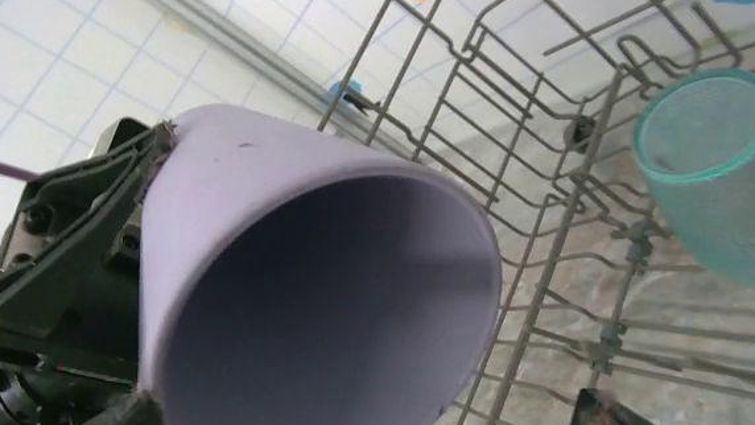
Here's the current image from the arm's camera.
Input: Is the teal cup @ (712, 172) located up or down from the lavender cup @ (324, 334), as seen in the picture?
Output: Up
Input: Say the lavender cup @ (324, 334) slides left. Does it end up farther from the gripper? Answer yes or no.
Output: Yes
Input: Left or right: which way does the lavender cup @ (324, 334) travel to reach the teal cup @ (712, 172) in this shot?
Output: Right
